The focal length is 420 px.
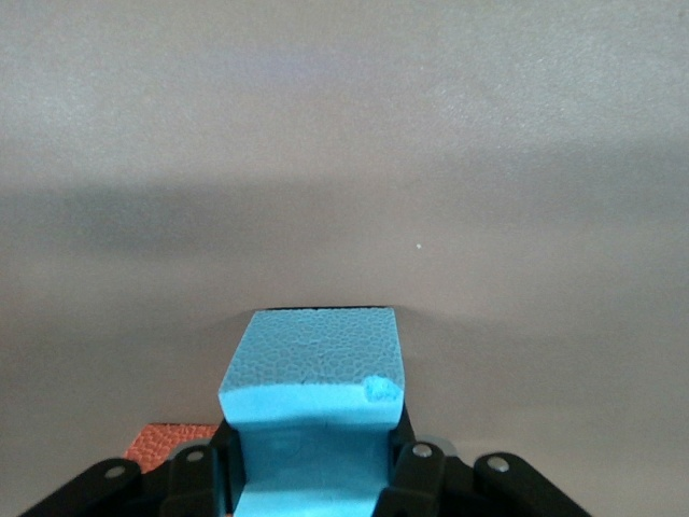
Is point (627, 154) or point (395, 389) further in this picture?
point (627, 154)

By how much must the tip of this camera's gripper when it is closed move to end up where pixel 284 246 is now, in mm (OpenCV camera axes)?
(-15, -66, 12)

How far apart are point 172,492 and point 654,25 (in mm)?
215

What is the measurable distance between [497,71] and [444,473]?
14.0 cm

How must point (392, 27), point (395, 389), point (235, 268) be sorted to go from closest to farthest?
1. point (395, 389)
2. point (392, 27)
3. point (235, 268)

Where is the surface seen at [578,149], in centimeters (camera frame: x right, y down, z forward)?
(9.2, -4.4, 16.3)

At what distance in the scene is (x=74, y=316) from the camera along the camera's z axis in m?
0.19

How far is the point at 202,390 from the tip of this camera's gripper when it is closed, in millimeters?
65

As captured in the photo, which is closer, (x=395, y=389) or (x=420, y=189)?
(x=395, y=389)

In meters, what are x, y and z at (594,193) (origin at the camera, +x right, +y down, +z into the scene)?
(0.100, -0.027, 0.168)

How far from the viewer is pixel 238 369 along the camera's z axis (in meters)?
0.13

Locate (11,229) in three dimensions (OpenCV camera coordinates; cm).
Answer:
(-14.5, -1.3, 17.8)

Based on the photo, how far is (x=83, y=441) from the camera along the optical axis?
205 millimetres

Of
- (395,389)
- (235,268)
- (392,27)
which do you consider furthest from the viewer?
(235,268)

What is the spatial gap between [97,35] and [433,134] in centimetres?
13.4

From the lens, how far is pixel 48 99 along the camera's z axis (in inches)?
6.43

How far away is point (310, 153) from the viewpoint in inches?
6.55

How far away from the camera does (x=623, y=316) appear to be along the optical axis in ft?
0.59

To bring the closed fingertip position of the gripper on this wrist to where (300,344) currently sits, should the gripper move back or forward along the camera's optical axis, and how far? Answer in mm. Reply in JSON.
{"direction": "back", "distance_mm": 20}

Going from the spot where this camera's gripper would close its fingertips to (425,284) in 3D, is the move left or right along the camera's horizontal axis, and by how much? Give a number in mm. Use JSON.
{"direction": "right", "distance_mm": 45}

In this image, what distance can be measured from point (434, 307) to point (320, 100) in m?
0.10

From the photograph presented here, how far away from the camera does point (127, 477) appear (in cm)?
10.4

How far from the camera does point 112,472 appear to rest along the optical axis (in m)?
0.10

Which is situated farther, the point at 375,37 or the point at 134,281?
the point at 134,281

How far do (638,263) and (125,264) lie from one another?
220mm

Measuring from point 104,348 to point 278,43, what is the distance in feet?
0.50

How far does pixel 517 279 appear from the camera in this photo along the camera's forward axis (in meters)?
0.18
